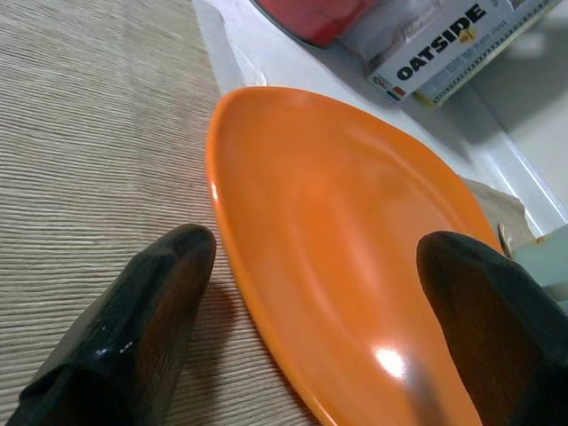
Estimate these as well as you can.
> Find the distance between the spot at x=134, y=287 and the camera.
6.8 cm.
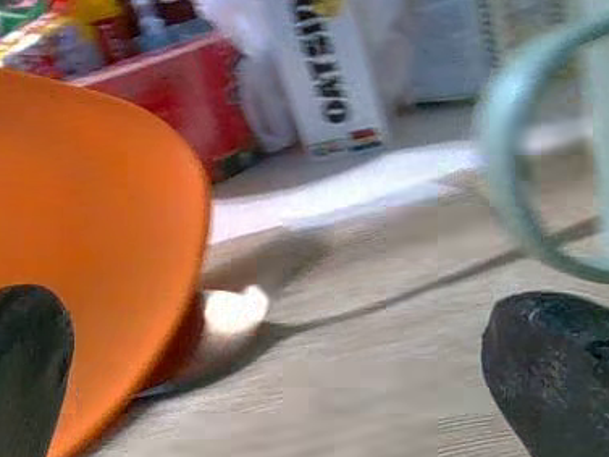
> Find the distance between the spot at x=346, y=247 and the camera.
23.5 cm.
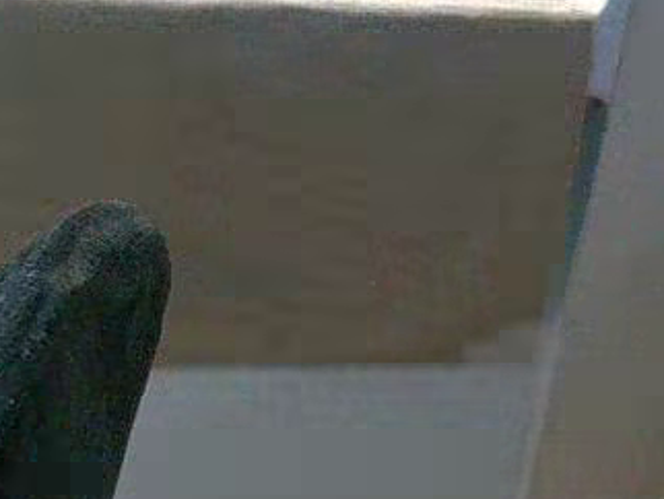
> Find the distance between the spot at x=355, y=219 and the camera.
38.2 cm.
